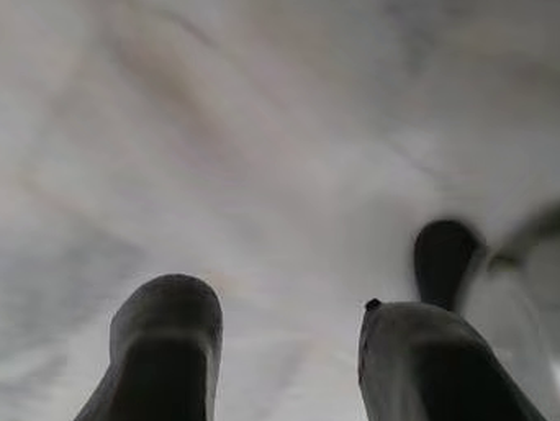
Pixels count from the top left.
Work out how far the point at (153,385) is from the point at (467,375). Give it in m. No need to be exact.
0.03 metres.

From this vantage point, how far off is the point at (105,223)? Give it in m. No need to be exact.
0.62 metres.

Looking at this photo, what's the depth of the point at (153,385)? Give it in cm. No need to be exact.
7 centimetres.

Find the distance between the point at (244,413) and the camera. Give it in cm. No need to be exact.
63 centimetres.

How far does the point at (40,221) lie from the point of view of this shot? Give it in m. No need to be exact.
0.62 metres.

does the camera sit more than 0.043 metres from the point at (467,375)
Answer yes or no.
Yes.

